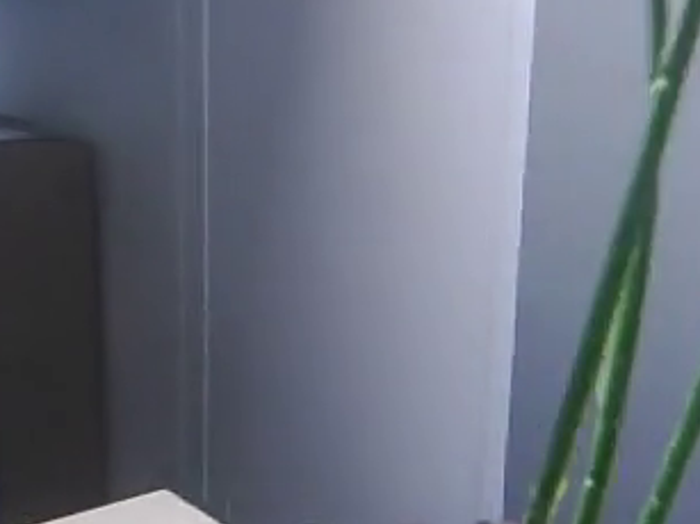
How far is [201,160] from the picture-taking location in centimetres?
149.9

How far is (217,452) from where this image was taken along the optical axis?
153.8cm

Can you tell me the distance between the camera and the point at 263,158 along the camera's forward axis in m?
1.399

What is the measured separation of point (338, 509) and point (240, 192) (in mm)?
414

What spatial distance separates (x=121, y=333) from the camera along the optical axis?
1721 millimetres

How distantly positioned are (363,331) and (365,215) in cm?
13.3

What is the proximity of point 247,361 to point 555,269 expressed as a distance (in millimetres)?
713

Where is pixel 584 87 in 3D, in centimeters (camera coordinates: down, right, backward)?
(-12.2, 16.4, -78.0)

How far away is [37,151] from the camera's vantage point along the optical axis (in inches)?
66.87

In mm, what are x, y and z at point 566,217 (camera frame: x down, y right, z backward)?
(-33, 157, -807)

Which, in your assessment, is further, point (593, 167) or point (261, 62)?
point (261, 62)

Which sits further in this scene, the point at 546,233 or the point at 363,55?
the point at 363,55

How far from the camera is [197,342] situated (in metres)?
1.546

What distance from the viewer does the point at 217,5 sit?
144.4cm

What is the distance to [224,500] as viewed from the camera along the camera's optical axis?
60.34 inches

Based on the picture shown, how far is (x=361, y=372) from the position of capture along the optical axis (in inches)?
50.93

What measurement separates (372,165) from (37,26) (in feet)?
2.639

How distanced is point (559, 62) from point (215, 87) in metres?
0.744

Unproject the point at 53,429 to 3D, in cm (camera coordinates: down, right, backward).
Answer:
(25.7, -44.8, -176.8)

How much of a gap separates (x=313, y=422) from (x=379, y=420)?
12.4 cm

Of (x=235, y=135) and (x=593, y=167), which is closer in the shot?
(x=593, y=167)
